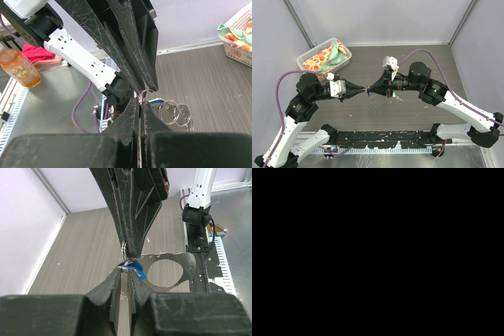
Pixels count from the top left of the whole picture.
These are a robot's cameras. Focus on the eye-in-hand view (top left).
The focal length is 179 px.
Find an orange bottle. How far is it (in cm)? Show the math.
Location: (17, 69)
Edges: (7, 72), (24, 56)
Size in the image = sqrt((24 - 7)^2 + (72 - 56)^2) = 23 px
Actual size ≈ 8.7 cm
Depth = focal length * actual size / size in the image = 179 * 8.7 / 23 = 67.7 cm
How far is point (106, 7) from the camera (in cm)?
15.5
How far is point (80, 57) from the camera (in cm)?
46.8
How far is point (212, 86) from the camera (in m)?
0.602
